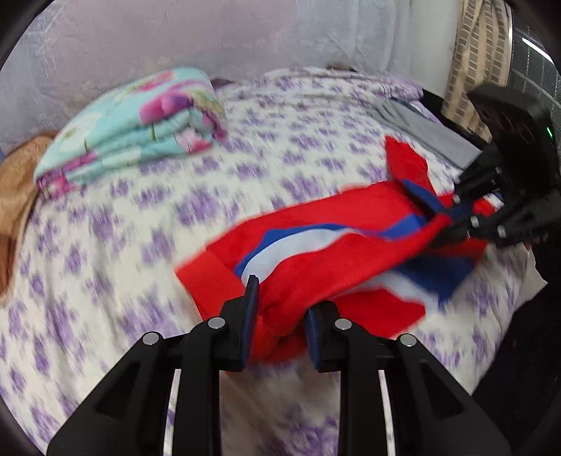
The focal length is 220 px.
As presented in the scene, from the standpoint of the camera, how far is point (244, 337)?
73 mm

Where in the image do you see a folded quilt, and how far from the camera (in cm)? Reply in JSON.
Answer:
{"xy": [133, 123], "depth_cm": 27.2}

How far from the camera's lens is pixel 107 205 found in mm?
248

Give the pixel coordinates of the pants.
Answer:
[316,246]

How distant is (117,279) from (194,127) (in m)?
0.28

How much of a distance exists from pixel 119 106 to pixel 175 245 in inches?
13.33

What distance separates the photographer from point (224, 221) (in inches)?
9.79

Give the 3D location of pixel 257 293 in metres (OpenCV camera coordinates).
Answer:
(-0.011, 0.032, 0.107)

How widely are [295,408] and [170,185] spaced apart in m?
0.31

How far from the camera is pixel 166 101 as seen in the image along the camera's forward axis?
282 mm

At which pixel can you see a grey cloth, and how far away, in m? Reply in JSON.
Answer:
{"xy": [421, 130], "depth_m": 0.537}

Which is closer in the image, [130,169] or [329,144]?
[130,169]

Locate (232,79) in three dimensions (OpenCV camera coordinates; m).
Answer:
(-0.161, -0.538, 0.618)

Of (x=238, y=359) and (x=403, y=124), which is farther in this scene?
(x=403, y=124)

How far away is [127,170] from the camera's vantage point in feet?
1.01

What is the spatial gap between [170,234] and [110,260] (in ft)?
0.28

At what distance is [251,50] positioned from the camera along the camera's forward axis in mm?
547

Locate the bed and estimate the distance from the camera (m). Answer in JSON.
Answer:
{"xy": [158, 218], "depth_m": 0.245}

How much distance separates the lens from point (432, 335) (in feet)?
0.56

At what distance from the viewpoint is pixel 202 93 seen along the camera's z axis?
318 mm
